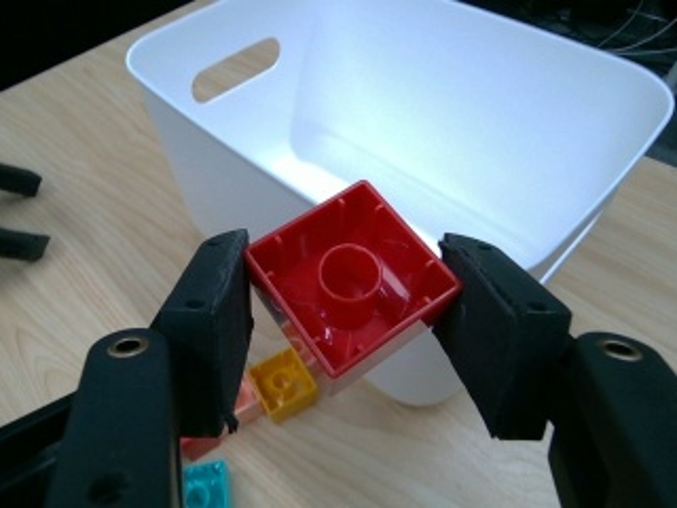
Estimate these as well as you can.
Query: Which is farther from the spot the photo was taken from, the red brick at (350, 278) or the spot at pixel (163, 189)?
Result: The spot at pixel (163, 189).
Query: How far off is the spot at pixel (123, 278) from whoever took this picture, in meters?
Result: About 0.341 meters.
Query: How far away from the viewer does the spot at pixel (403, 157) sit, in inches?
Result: About 15.4 inches.
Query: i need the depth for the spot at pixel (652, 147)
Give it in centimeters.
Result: About 145.0 centimeters.
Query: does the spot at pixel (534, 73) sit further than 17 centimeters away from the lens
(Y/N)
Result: Y.
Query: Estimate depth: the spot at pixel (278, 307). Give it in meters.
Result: About 0.091 meters.
